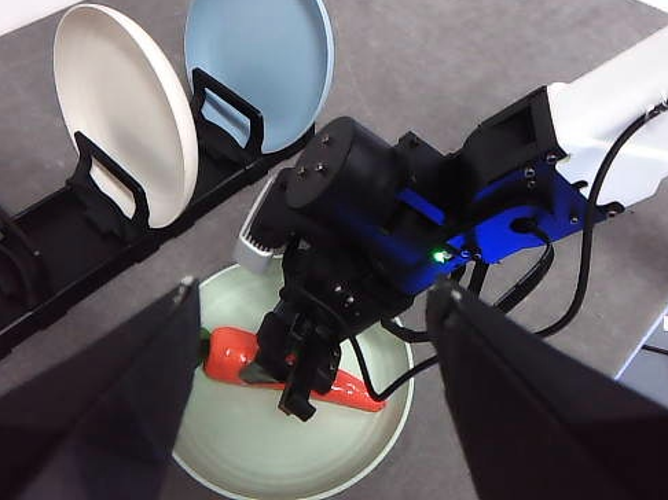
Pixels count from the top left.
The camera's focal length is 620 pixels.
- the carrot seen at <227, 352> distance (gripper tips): 38 cm
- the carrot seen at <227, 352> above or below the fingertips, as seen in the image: below
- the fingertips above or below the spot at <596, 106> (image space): below
